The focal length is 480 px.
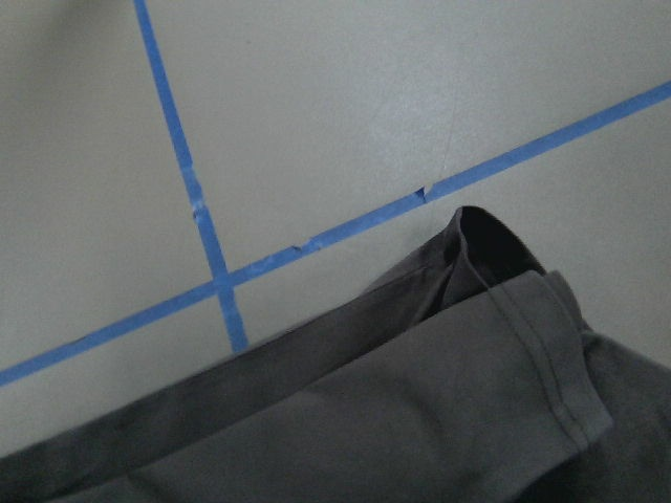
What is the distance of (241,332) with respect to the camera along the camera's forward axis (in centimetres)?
27.2

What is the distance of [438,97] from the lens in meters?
0.315

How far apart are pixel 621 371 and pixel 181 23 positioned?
15.62 inches

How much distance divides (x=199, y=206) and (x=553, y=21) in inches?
10.45

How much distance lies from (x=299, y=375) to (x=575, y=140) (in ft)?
0.678

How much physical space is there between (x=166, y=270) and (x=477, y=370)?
19.1 cm

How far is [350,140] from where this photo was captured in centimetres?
31.4

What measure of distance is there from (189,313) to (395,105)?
0.186 metres

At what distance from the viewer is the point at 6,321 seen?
0.306 meters

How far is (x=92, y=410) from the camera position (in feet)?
0.882

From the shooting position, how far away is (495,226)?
0.782 feet

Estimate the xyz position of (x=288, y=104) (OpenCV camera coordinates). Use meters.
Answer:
(-0.033, -0.102, 0.338)

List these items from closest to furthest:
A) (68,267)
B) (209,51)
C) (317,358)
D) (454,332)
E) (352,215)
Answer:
(454,332)
(317,358)
(352,215)
(68,267)
(209,51)

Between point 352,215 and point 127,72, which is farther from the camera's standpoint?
point 127,72

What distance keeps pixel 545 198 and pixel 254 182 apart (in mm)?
177

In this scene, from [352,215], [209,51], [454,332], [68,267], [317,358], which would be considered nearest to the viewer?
[454,332]

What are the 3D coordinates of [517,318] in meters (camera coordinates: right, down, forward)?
(0.083, 0.031, 0.223)

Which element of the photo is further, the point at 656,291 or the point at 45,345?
the point at 45,345

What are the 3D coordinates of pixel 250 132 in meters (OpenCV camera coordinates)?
(-0.060, -0.081, 0.334)

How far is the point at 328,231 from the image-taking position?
28.9 centimetres

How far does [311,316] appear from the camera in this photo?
264mm

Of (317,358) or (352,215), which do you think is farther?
(352,215)

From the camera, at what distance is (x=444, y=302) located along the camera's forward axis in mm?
238
